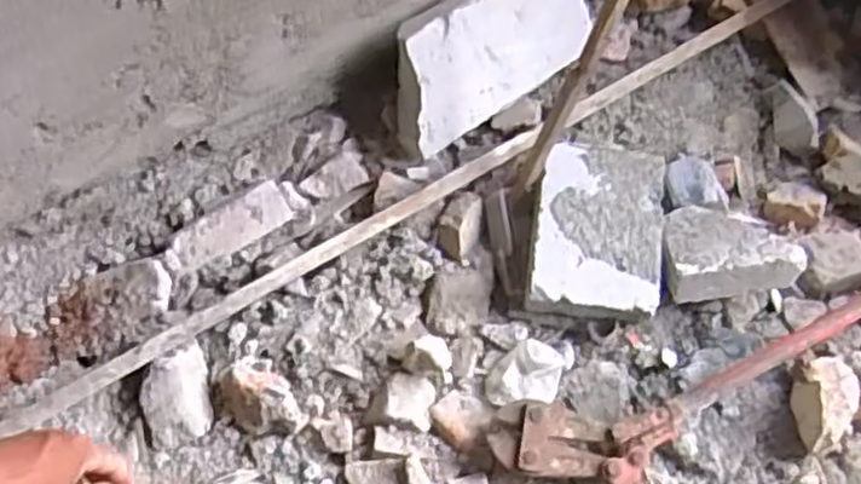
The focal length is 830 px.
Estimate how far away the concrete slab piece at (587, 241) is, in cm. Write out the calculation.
Edge pixels: (595, 145), (595, 318)
Physical size ≈ 27.8 cm
Apparent size = 318 - 145 = 173 px
Depth = focal length · physical size / apparent size = 830 · 27.8 / 173 = 133.4 cm
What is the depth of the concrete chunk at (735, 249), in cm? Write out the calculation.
Edge pixels: (663, 254), (807, 255)
Physical size ≈ 22.5 cm
Apparent size = √((807 - 663)² + (255 - 254)²) = 144 px
Depth = focal length · physical size / apparent size = 830 · 22.5 / 144 = 129.7 cm
